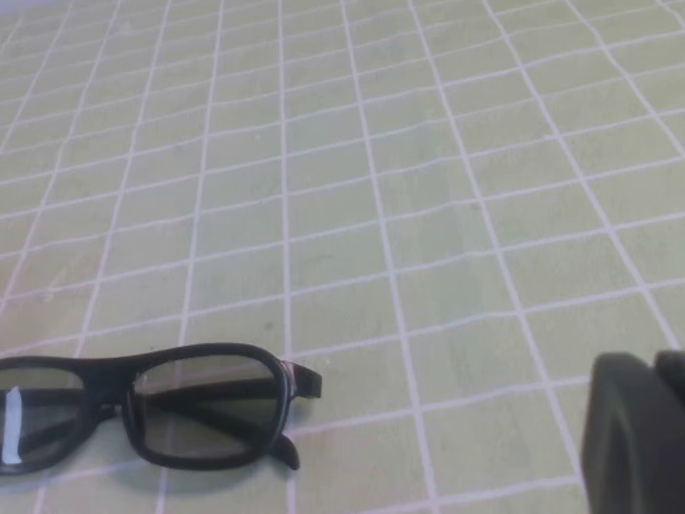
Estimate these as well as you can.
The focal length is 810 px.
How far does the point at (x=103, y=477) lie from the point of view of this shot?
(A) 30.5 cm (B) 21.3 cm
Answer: (A)
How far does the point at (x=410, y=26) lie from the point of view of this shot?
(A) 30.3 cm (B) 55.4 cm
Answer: (B)
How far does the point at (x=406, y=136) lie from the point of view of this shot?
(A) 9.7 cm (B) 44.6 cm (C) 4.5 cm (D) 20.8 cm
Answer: (B)
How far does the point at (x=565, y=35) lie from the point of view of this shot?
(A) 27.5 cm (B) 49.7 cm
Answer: (B)
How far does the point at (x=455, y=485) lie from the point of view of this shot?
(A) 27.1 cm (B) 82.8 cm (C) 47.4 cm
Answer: (A)
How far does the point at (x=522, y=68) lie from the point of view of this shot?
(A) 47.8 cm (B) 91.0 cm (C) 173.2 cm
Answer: (A)
